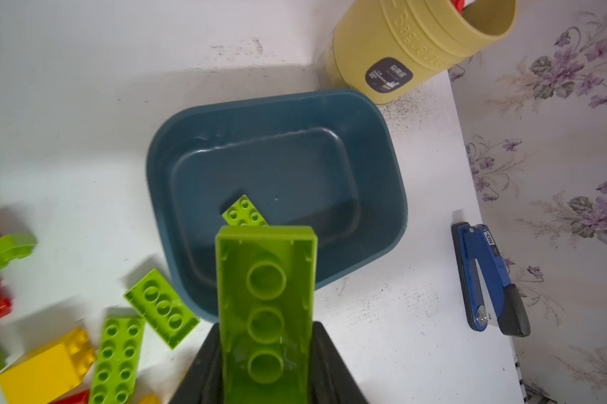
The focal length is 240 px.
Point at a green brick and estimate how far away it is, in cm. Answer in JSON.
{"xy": [115, 372], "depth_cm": 19.9}
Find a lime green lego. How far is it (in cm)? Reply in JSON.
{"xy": [264, 257], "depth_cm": 7.4}
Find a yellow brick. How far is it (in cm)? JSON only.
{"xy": [52, 368], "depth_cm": 17.0}
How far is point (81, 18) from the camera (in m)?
0.226
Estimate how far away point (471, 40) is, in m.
0.186
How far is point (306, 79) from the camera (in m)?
0.308
